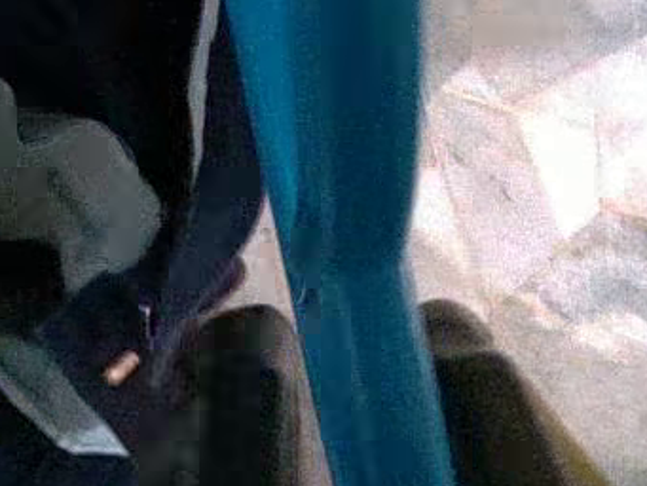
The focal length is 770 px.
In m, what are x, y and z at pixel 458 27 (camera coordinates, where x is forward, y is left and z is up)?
(0.890, -0.152, 0.241)

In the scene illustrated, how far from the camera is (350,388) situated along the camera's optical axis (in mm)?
58

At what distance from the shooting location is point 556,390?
807mm

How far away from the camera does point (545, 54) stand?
0.918 meters

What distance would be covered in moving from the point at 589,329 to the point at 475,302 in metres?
0.140

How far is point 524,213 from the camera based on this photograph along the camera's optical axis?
0.852 m

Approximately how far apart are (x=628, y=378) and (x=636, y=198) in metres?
0.214

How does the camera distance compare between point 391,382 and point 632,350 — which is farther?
point 632,350

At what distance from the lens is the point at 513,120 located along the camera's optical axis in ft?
2.884

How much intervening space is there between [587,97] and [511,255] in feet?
0.755

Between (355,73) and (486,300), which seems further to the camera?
(486,300)

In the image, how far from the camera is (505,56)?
900 mm

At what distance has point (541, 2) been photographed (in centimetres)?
93.7

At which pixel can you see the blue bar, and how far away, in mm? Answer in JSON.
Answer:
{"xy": [348, 300], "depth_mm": 59}

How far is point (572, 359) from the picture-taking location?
0.821 metres

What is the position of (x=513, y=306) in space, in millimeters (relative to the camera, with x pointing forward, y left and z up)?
(818, -203, -69)

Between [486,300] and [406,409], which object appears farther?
[486,300]

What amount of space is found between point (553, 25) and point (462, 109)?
17.7cm
